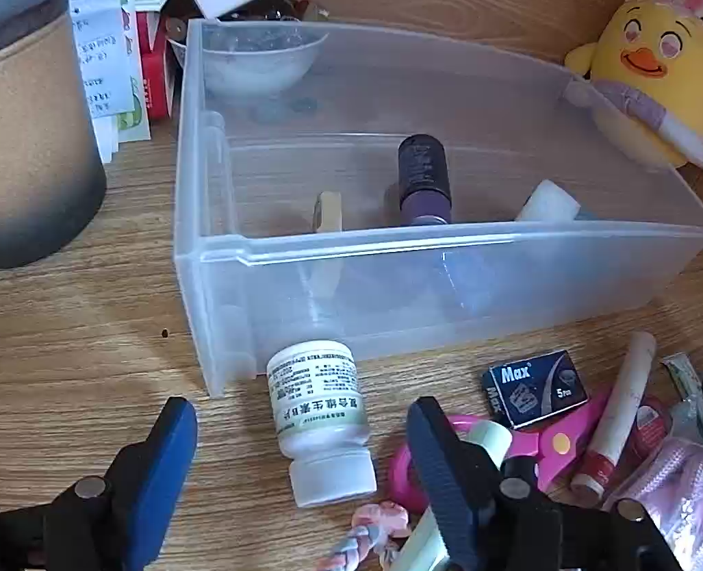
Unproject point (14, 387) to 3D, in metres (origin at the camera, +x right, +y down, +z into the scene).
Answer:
(-0.131, 0.040, 0.122)

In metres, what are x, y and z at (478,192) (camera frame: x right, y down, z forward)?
(0.079, -0.057, 0.247)

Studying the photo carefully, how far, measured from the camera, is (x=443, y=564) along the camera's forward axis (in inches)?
4.01

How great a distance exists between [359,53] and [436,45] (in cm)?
4.6

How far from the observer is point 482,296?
139mm

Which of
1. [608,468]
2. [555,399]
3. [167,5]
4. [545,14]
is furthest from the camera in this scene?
[545,14]

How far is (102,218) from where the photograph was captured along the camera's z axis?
18.1 cm

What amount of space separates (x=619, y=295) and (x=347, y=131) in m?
0.186

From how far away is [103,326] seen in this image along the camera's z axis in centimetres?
14.8

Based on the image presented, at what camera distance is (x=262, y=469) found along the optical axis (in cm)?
12.9

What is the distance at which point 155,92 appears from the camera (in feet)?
0.669

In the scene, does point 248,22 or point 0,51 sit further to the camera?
point 248,22

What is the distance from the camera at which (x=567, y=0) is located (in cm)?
31.2

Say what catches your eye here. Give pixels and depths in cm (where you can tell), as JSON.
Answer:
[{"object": "white pill bottle", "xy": [322, 421], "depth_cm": 11.7}, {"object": "lip balm stick", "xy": [617, 411], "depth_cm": 14.8}, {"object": "purple tube", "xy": [424, 178], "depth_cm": 19.5}, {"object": "clear plastic bin", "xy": [370, 253]}, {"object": "blue Max box", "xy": [534, 387], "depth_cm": 16.1}]

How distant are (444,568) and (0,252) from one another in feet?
0.697

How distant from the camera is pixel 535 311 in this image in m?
0.167

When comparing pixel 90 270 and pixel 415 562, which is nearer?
pixel 415 562

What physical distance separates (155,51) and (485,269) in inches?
8.16
